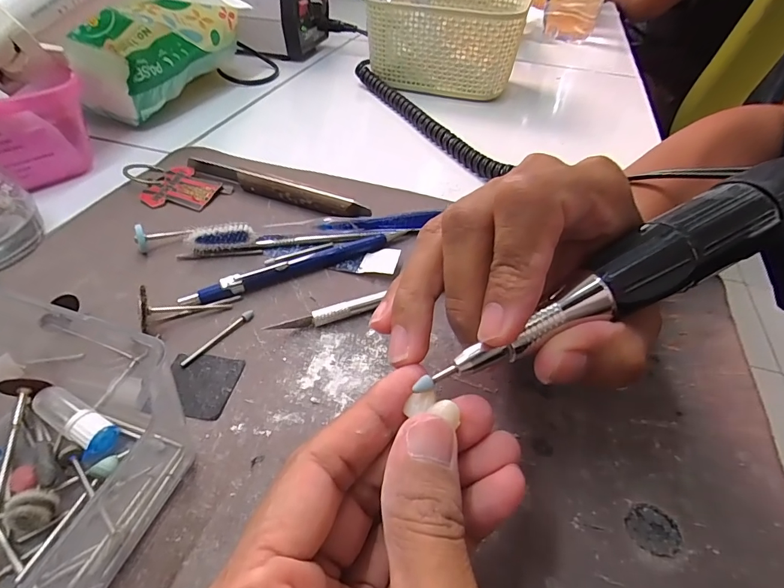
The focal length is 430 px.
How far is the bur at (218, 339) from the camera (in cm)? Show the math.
Edge pixels: (181, 367), (253, 312)
Real span across the line of sight ≈ 4.5 cm
Span in the image = √((253 - 181)² + (367 - 312)²) = 91 px
Distance = focal length × real span / span in the image = 430 × 4.5 / 91 = 21.3 cm
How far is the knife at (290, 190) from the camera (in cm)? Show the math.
Edge pixels: (187, 163), (370, 215)
Real span across the line of sight ≈ 13.3 cm
Span in the image = √((370 - 187)² + (215 - 163)²) = 190 px
Distance = focal length × real span / span in the image = 430 × 13.3 / 190 = 30.1 cm
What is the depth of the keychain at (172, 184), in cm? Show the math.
Edge pixels: (126, 177), (221, 184)
Real span across the line of sight ≈ 6.8 cm
Span in the image = √((221 - 126)² + (184 - 177)²) = 95 px
Distance = focal length × real span / span in the image = 430 × 6.8 / 95 = 30.8 cm
